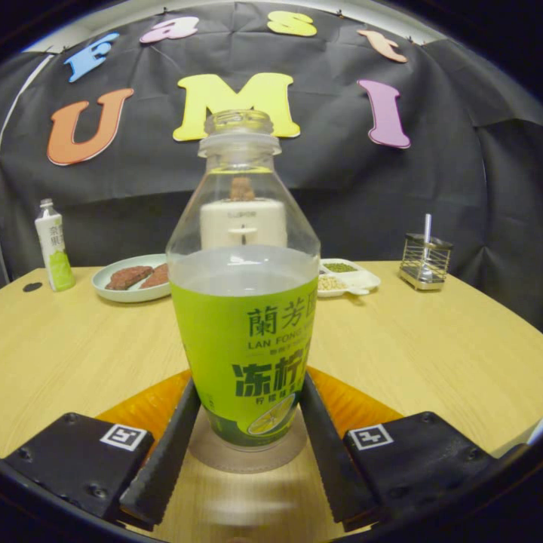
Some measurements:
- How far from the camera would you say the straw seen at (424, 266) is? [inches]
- 14.4 in
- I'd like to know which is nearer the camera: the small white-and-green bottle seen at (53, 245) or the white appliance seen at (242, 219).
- the white appliance
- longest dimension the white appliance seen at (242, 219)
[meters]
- 0.029 m
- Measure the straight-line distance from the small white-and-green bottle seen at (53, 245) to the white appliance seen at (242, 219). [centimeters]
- 47.3 cm
